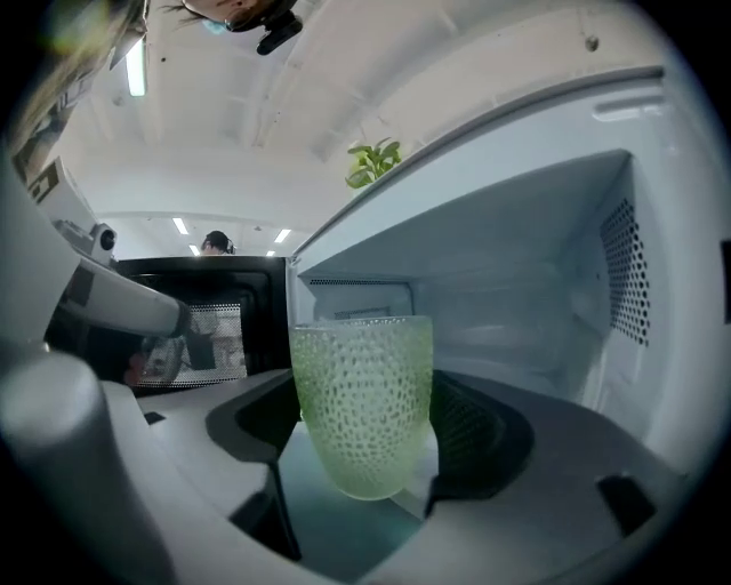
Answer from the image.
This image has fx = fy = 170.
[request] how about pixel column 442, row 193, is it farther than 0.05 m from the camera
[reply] yes
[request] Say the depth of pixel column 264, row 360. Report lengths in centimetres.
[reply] Estimated at 20.6 cm.
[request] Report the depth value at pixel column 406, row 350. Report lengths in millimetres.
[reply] I'd say 64 mm.
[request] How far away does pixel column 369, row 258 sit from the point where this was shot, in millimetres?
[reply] 172 mm from the camera.
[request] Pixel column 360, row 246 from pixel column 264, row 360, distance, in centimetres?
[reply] My estimate is 20.2 cm.
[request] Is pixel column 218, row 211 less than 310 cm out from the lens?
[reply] yes
